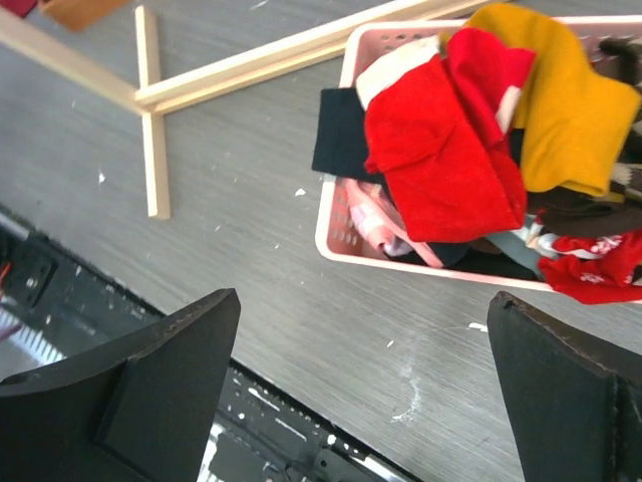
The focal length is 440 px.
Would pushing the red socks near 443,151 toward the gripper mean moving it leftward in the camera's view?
yes

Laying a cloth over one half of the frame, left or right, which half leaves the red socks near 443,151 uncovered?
left

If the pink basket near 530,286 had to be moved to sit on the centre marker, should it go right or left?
left

